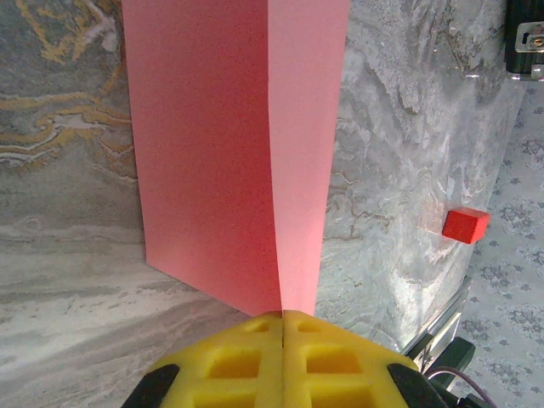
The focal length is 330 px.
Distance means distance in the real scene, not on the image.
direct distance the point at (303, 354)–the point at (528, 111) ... 64.4 cm
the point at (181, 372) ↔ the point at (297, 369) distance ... 2.1 cm
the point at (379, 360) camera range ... 6.3 cm
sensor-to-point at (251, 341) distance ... 7.2 cm
